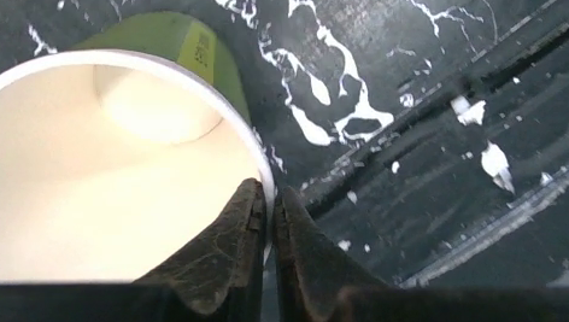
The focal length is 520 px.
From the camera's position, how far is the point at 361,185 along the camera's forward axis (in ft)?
0.880

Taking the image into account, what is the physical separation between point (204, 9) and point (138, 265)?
0.117 metres

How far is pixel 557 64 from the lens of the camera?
0.831 ft

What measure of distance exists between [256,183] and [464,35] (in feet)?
0.490

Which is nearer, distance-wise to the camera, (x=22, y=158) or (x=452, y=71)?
(x=22, y=158)

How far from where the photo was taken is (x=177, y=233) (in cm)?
17.3

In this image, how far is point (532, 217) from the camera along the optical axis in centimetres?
28.1

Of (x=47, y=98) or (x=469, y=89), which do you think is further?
(x=469, y=89)

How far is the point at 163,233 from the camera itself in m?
0.173

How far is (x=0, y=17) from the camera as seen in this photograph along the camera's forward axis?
22.0cm

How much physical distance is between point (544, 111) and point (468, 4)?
0.071 meters

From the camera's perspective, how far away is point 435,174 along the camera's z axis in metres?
0.270

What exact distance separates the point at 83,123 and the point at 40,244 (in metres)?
0.041

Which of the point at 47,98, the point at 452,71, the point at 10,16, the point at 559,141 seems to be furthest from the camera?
the point at 559,141

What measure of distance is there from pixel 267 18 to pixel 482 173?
0.137m

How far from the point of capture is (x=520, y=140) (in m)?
0.267

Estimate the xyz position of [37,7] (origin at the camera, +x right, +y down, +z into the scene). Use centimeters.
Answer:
(-10.7, -6.6, 22.0)

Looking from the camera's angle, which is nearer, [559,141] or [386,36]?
[386,36]

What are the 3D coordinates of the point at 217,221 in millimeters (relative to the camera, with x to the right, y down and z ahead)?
(-14, 13, 113)

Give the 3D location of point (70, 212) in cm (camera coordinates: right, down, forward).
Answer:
(-6.9, 1.7, 16.7)

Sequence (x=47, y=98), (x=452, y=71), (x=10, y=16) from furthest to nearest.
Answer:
(x=452, y=71) > (x=10, y=16) > (x=47, y=98)

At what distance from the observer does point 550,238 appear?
0.942 feet

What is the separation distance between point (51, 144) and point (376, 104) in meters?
0.149
